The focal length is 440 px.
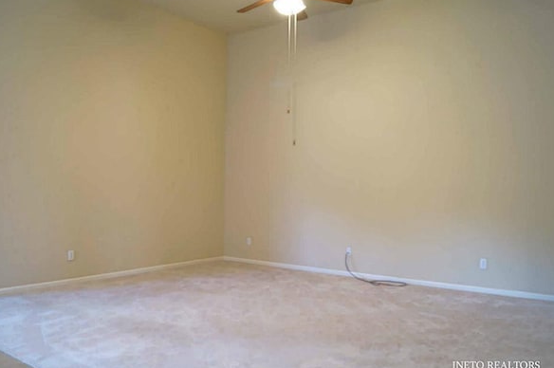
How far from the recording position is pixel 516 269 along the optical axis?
15.5 feet

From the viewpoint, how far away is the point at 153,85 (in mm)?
5821

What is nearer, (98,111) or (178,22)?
(98,111)

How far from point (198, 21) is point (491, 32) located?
383 cm

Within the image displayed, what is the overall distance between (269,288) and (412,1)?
3827mm

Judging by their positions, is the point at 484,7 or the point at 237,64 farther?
the point at 237,64

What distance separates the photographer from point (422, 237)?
5.27 meters

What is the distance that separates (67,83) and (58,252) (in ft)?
6.19

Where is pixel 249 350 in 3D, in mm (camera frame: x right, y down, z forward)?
(-189, 1121, 2947)

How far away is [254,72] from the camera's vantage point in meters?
6.66

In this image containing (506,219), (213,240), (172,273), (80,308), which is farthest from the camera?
(213,240)

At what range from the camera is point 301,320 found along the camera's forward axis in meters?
3.68

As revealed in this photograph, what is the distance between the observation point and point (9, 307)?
3831 mm

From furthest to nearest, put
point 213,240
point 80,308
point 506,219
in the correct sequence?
point 213,240 > point 506,219 > point 80,308

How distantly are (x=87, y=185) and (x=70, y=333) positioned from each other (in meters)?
2.28

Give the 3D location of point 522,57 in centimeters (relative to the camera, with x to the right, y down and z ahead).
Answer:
(261, -135, 474)

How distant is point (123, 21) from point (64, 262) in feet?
9.84

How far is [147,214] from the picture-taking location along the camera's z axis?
5758 millimetres

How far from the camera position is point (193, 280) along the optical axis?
524 centimetres

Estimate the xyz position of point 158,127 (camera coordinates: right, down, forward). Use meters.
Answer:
(-1.60, -0.76, 5.92)

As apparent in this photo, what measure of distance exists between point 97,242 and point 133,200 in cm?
70

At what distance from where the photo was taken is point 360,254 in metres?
5.67
